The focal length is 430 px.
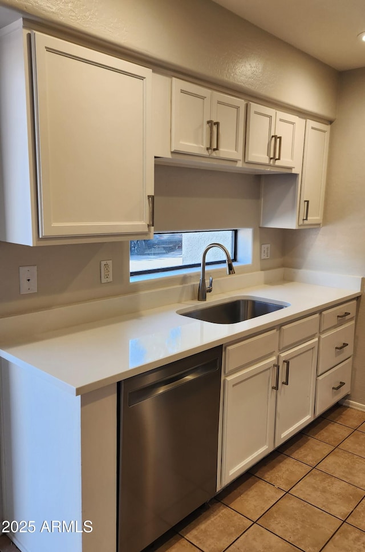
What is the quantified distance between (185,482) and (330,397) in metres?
1.49

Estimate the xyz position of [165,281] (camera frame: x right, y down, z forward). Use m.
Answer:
(-0.10, 0.03, 2.48)

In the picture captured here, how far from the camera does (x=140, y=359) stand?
1599mm

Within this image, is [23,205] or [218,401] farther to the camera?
[218,401]

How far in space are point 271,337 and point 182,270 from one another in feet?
2.47

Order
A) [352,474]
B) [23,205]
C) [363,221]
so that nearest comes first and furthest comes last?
[23,205]
[352,474]
[363,221]

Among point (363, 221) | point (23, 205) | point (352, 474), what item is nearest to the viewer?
point (23, 205)

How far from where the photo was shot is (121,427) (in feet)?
5.04

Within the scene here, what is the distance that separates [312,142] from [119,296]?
1.74 metres

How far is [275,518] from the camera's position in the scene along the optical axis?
6.70 feet

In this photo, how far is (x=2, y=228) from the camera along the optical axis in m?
1.66

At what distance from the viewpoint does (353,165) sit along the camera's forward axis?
3053 millimetres

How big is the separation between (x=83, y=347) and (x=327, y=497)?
1.49 meters

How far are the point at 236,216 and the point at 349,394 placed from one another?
158cm

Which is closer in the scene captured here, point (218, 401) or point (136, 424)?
point (136, 424)

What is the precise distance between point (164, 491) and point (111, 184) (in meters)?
1.26

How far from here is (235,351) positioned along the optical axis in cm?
202

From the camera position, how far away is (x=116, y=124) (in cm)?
173

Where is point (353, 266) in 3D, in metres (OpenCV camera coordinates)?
(1.23, -0.07, 3.11)

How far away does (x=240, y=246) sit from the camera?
3.15m

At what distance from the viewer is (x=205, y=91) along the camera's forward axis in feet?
6.95

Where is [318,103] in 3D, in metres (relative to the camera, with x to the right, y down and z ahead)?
(0.91, -1.15, 2.88)

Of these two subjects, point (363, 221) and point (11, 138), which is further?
point (363, 221)
